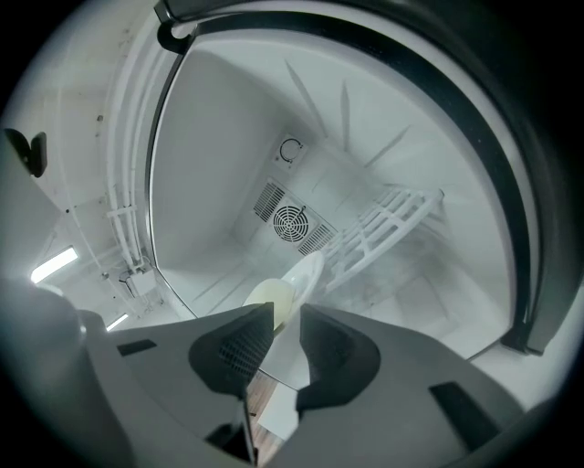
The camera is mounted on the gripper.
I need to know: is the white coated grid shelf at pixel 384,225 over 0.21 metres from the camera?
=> nope
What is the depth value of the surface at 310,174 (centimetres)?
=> Somewhere near 24.8 centimetres.
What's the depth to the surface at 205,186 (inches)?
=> Close to 8.0 inches.
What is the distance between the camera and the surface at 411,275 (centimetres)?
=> Close to 20.7 centimetres.
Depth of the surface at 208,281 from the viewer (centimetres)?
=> It's roughly 27.4 centimetres from the lens.
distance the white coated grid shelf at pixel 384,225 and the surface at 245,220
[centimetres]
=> Around 31.2 centimetres.
